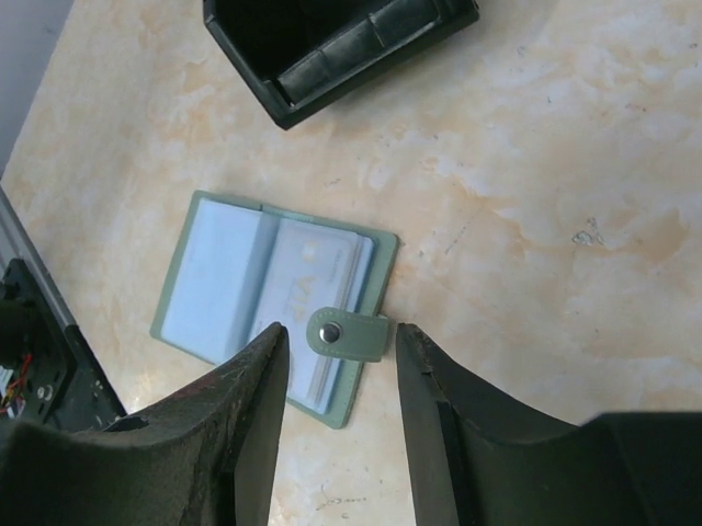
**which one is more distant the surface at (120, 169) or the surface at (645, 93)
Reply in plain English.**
Of the two, the surface at (120, 169) and the surface at (645, 93), the farther is the surface at (120, 169).

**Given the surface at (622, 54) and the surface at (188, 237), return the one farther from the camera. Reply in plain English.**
Depth comparison of the surface at (622, 54) and the surface at (188, 237): the farther is the surface at (188, 237).

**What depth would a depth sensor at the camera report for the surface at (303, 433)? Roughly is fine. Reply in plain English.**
The camera is separated from the surface at (303, 433) by 257 millimetres.

